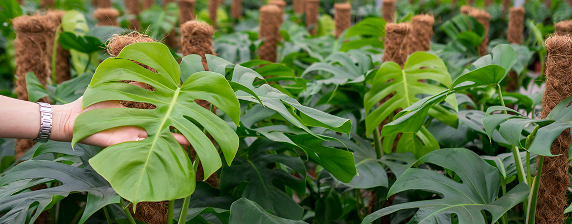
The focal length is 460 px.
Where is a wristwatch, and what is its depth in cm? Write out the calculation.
Location: (45, 122)
Opposite edges: (42, 143), (46, 103)
Size in the image = √((46 − 42)² + (143 − 103)²) = 40 px
Physical size ≈ 5.1 cm
Distance from the camera = focal length × physical size / size in the image = 460 × 5.1 / 40 = 58.6 cm
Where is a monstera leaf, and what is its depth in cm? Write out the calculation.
Location: (170, 110)
Opposite edges: (119, 54), (193, 190)
Size in the image = √((193 − 119)² + (190 − 54)²) = 155 px
Physical size ≈ 17.9 cm
Distance from the camera = focal length × physical size / size in the image = 460 × 17.9 / 155 = 53.1 cm
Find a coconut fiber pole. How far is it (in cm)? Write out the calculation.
Location: (201, 47)
Opposite edges: (194, 20), (208, 183)
Size in the image = √((208 − 194)² + (183 − 20)²) = 164 px
Physical size ≈ 28.2 cm
Distance from the camera = focal length × physical size / size in the image = 460 × 28.2 / 164 = 79.1 cm
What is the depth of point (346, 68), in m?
1.02
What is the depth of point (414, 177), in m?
0.64
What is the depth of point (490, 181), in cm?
65.8
